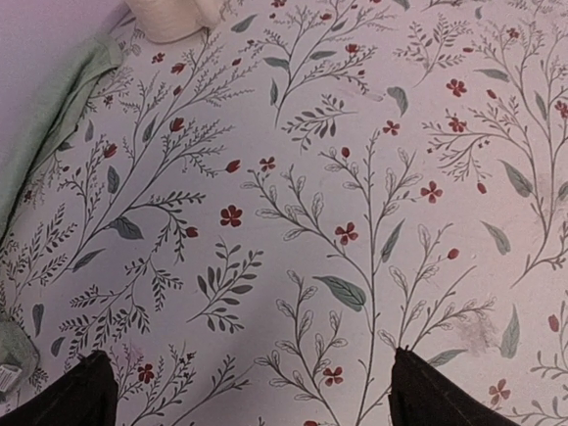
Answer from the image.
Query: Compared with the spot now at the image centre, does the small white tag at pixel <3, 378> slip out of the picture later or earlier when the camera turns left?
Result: Later.
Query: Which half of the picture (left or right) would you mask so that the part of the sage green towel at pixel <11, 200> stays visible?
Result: Right.
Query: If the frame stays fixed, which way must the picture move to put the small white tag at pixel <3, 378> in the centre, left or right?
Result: Right.
